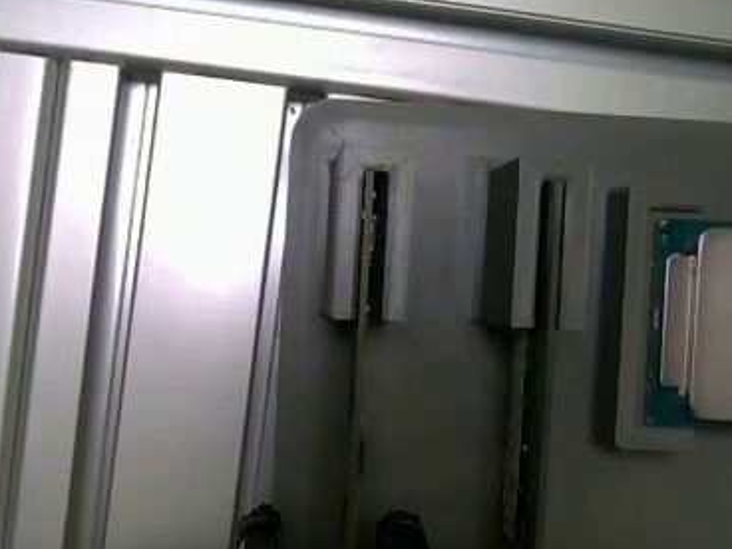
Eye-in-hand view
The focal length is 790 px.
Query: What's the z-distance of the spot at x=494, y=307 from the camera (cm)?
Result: about 17.3cm
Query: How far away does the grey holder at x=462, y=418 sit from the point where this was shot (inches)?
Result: about 7.1in
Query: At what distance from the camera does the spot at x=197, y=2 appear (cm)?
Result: about 18.3cm
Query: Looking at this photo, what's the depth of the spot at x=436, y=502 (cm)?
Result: about 18.0cm
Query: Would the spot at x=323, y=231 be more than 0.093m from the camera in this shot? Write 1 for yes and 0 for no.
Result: 1
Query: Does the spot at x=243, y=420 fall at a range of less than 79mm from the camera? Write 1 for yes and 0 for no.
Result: 0
